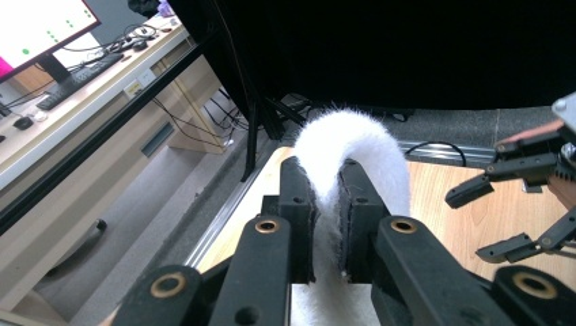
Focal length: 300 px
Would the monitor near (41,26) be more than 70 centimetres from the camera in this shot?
Yes.
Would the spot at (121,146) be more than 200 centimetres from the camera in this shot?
No.
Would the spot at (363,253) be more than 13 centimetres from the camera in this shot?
No.
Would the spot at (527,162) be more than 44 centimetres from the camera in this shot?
No.
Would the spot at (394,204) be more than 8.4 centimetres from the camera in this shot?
Yes.
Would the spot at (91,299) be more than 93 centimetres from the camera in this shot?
Yes.
